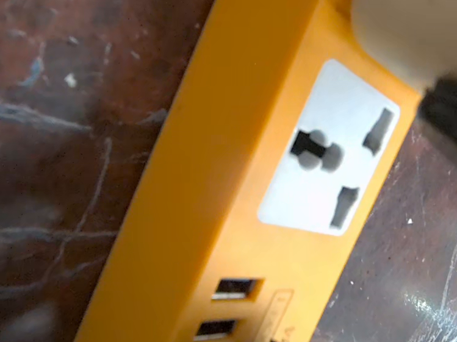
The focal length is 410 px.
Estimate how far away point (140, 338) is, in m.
0.083
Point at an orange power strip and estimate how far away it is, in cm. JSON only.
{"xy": [288, 122], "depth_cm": 7.7}
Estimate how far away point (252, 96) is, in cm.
7.7
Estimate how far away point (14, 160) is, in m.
0.081
